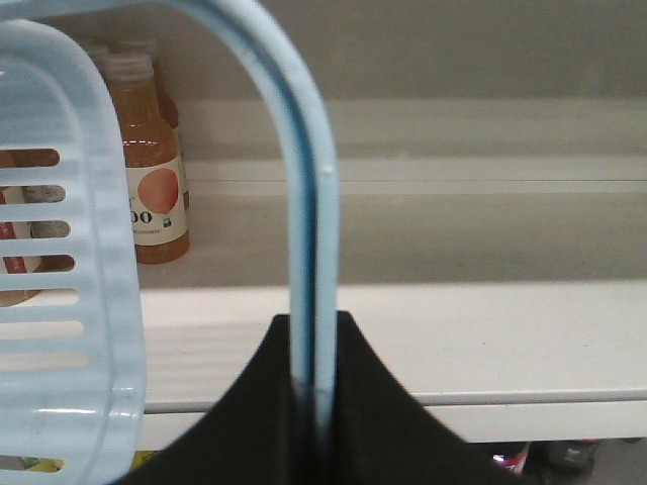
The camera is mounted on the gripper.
**From where the camera stands, is point <427, 15> or point <398, 397> closer?**
point <398, 397>

**Could you check which is nearer to the camera, point <218, 460> or point <565, 83>?**
point <218, 460>

**What's the distance between point <398, 397> and point <565, 83>?**
62.2cm

**Compute the depth of point <599, 58> in camera coordinates.**
58.6cm

**Point <511, 56> — depth?**
58.3cm

**I'd like the distance from the camera to point <367, 85>.**
59.9cm

